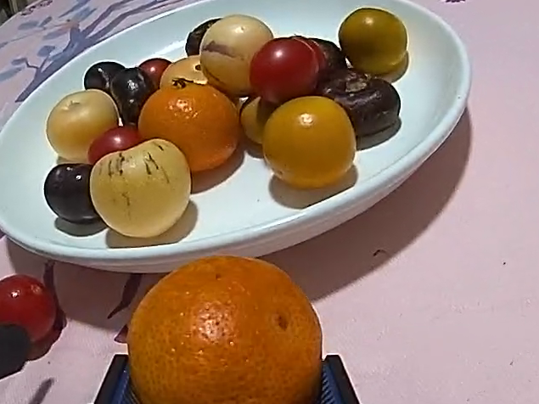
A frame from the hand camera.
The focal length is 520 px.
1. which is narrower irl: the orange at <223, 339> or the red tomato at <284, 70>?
The red tomato.
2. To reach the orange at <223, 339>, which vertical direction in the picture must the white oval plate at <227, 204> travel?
Down.
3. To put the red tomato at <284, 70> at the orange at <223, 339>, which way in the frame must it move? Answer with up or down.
Down.
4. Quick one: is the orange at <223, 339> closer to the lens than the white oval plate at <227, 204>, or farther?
Closer.
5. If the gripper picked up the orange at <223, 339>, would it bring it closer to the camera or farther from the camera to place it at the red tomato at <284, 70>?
Farther.
